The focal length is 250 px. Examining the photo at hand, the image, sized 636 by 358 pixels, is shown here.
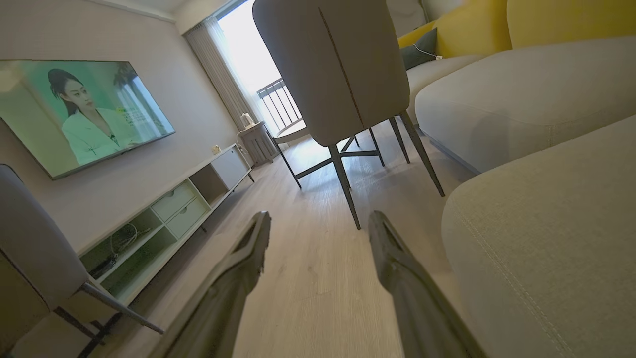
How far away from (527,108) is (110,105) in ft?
8.49

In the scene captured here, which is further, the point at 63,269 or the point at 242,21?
the point at 242,21

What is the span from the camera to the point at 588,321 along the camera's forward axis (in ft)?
0.68

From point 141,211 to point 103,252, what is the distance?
12.01 inches

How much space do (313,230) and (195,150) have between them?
2.04m

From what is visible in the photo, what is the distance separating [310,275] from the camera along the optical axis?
100.8 cm

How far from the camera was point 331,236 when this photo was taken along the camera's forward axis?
118.0cm

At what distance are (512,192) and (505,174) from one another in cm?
5.8

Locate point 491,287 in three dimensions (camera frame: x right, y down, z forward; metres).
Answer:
(0.230, 0.146, 0.320)

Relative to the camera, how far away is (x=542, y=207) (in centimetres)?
32.2

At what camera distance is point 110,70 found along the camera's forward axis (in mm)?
2056

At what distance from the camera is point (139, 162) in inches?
80.34

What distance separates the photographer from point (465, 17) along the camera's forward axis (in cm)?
167.5

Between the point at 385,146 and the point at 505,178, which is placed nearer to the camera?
the point at 505,178

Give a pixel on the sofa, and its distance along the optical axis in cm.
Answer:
[546,238], 28.3 cm

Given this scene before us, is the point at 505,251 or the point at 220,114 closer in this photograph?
the point at 505,251

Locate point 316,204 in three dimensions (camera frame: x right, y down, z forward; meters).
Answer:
(-0.004, 0.175, 1.585)

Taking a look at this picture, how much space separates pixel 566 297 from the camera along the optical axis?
9.07 inches
